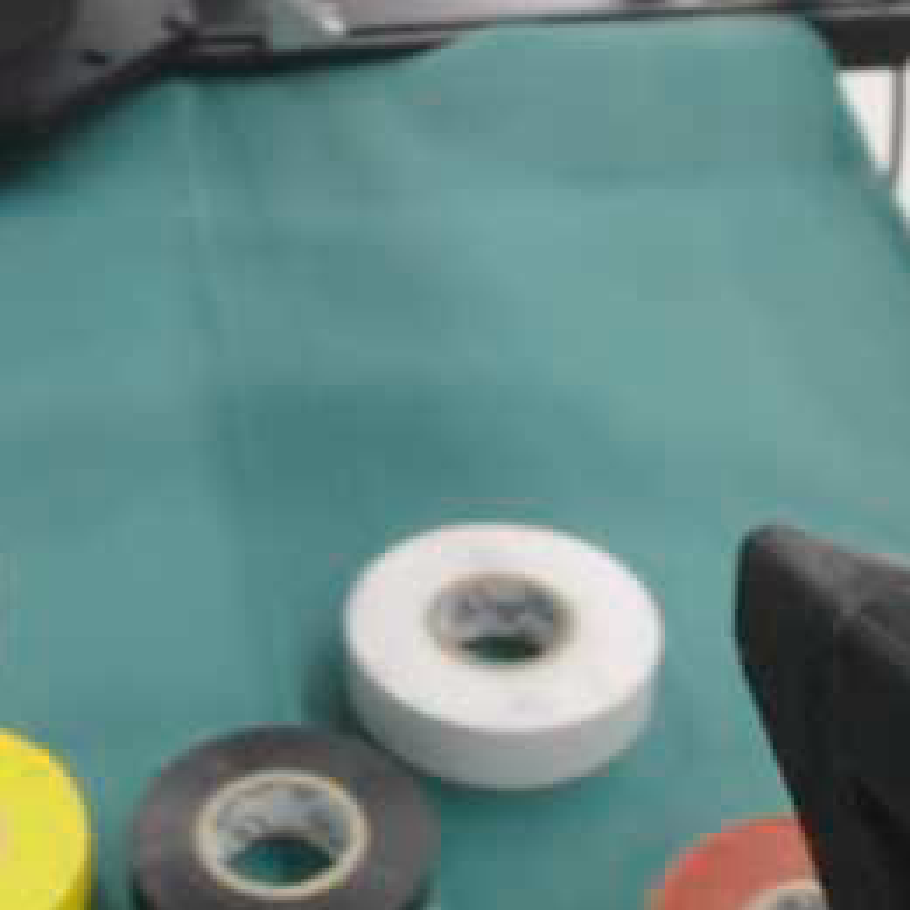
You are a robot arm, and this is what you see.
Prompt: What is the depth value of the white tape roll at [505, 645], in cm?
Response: It's about 56.0 centimeters away.

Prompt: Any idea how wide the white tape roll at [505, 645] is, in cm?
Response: 7.4 centimeters, roughly.

